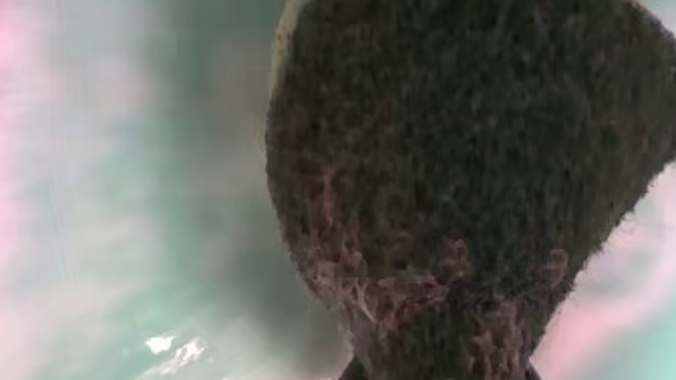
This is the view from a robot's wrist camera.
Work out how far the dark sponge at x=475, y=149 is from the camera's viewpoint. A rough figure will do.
7 cm.
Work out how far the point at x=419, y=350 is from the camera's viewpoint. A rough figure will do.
7 cm.
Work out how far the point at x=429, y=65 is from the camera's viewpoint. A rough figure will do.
7 cm.
